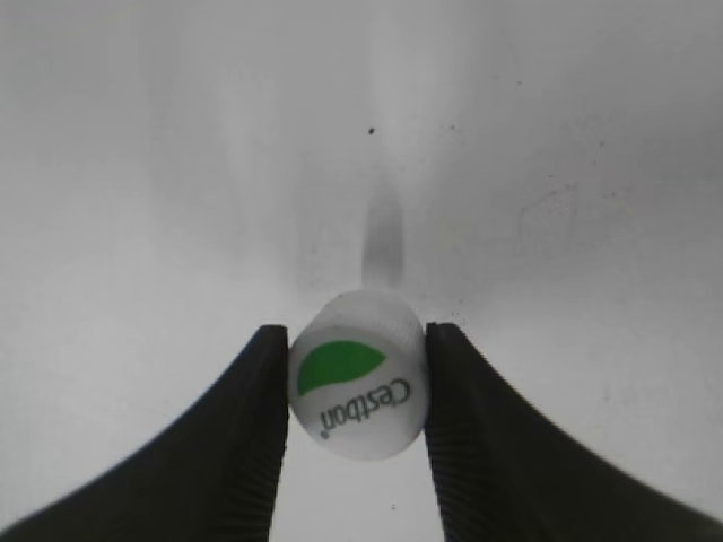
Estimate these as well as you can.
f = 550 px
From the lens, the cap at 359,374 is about 0.11 m away.
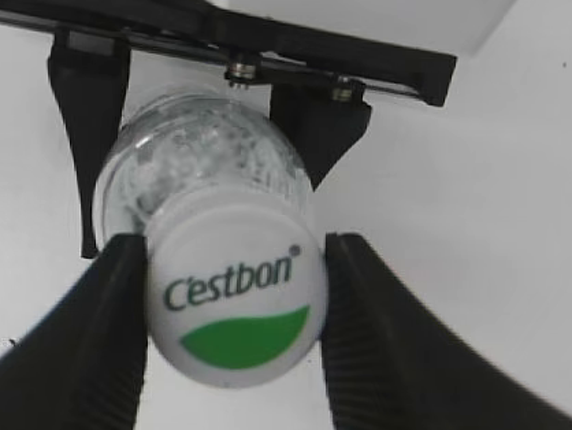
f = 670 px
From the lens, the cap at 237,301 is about 0.11 m away.
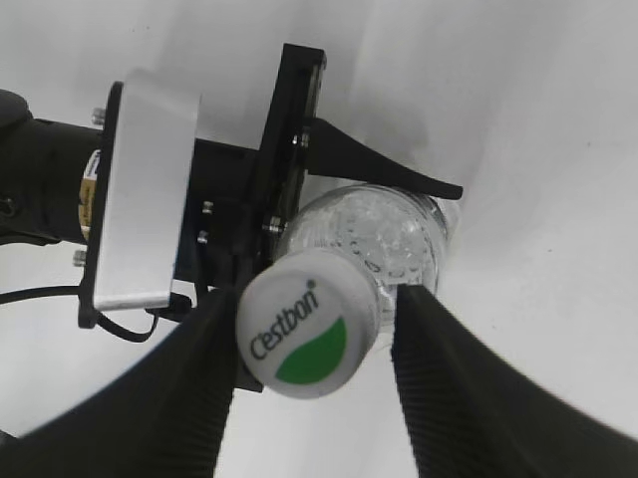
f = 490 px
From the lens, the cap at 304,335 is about 0.11 m away.
